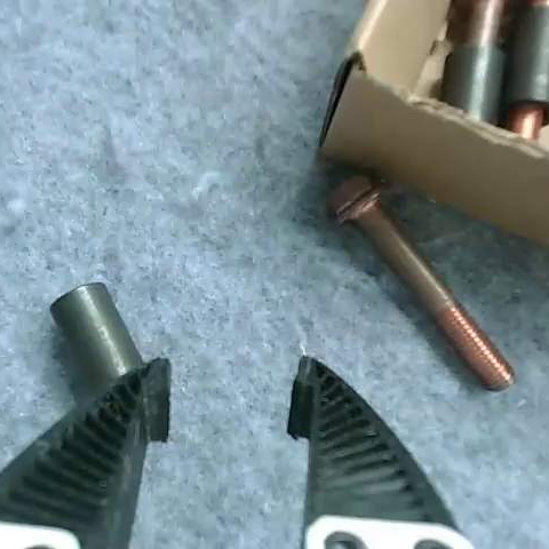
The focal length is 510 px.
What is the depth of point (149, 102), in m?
0.177
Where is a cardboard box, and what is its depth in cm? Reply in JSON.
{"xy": [387, 126], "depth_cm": 13.4}
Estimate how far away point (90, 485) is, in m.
0.085
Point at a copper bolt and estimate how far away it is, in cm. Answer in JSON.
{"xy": [356, 199], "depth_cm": 15.1}
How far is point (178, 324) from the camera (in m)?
0.160
